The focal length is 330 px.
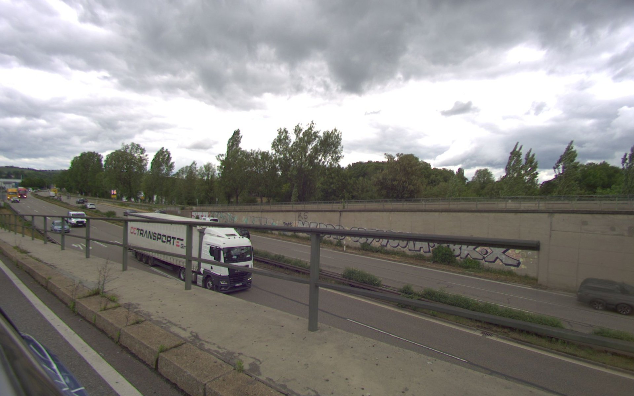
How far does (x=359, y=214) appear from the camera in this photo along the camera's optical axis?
40084 millimetres

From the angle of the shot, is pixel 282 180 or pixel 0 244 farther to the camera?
pixel 282 180

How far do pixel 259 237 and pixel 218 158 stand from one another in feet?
105

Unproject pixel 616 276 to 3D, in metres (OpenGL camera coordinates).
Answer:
(22.80, -5.80, -24.69)

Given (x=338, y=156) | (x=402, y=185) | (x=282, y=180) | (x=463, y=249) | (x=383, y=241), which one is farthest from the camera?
(x=338, y=156)

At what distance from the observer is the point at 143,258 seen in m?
28.4

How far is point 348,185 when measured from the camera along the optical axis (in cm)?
5479

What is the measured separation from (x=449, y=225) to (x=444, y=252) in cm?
272

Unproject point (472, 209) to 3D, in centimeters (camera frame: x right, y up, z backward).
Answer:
(1829, -140, -3757)

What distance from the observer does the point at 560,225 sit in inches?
1063

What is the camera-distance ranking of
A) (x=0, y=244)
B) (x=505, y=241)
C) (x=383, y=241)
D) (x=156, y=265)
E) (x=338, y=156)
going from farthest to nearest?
(x=338, y=156) → (x=383, y=241) → (x=505, y=241) → (x=156, y=265) → (x=0, y=244)

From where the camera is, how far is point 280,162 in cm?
6376

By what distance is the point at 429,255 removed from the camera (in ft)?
112

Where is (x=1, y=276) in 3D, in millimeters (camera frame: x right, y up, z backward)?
(-6663, -1660, -7060)

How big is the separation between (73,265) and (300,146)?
65.1 meters

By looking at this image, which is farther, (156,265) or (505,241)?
(505,241)

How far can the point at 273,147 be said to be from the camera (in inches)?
2625

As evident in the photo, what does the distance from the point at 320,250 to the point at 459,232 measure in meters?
15.6

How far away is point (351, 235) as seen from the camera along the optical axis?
40.9m

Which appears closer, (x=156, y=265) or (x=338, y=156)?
(x=156, y=265)

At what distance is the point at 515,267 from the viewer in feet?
95.3

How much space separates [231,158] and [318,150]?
1975 centimetres

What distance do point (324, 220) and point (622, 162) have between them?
31996 millimetres
